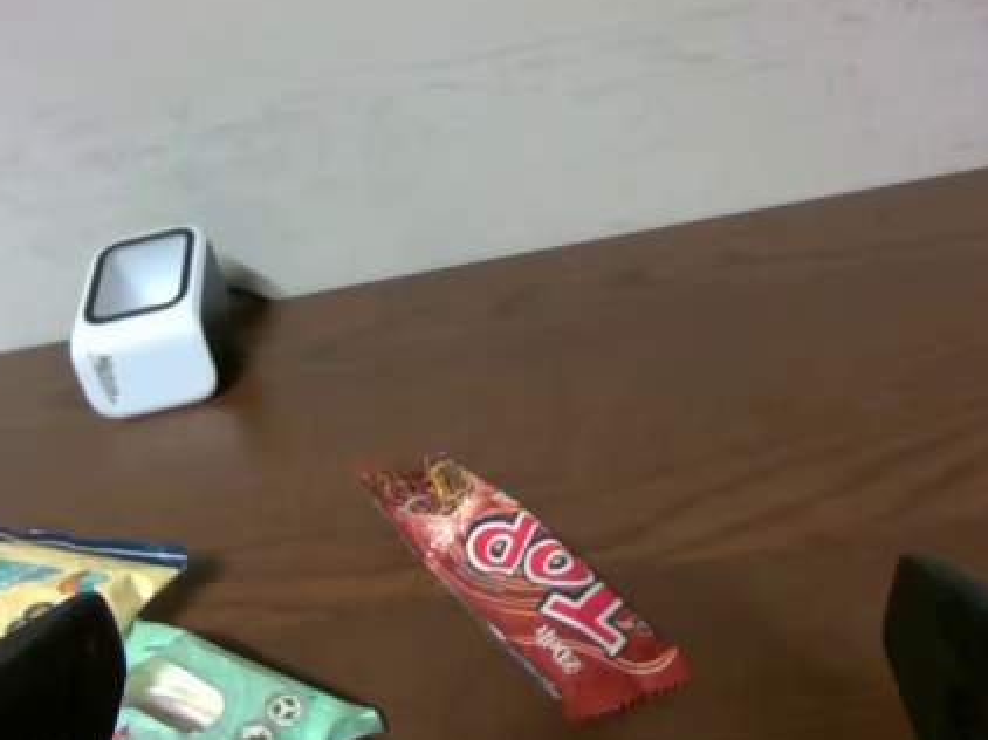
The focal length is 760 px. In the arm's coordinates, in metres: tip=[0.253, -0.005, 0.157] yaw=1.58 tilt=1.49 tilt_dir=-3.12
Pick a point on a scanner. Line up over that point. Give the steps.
Scanner: at (153, 324)
Going straight down, the gripper lands: below the image
Gap right in the image ≈ -0.227 m
Gap up in the image ≈ 0.361 m
Image right, in the arm's axes = (cos(yaw), sin(yaw)) = (cos(1.58), sin(1.58)) = (-0.009, 1.000)
Image up, in the arm's axes = (-sin(yaw), cos(yaw)) = (-1.000, -0.009)
Move = gap right * image right + gap up * image up = -0.227 * (-0.009, 1.000) + 0.361 * (-1.000, -0.009) = (-0.359, -0.230) m
Target = tip + move = (0.253, -0.005) + (-0.359, -0.230) = (-0.106, -0.235) m
Length of the move = sqrt((-0.359)^2 + (-0.230)^2) = 0.426 m
Lined up before the move (within 0.02 m)? 0.426 >= 0.02, so no
